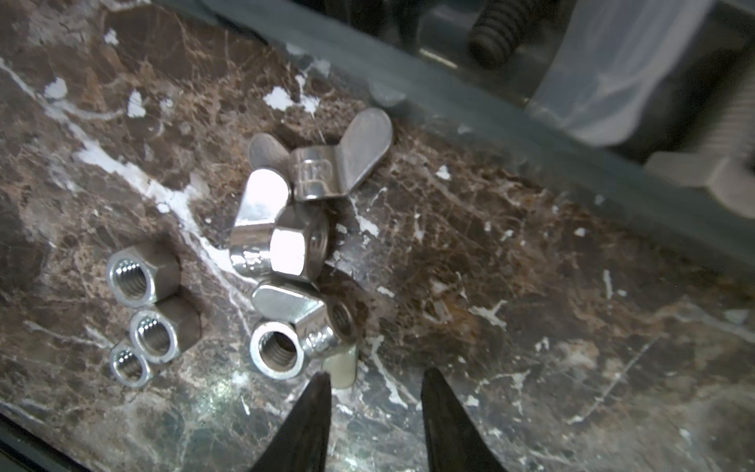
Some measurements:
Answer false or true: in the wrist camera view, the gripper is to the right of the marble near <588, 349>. false
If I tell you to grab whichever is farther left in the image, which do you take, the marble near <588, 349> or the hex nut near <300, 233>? the hex nut
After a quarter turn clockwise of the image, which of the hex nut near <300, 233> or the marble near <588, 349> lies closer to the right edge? the hex nut
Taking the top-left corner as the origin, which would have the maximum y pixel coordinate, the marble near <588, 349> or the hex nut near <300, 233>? the marble
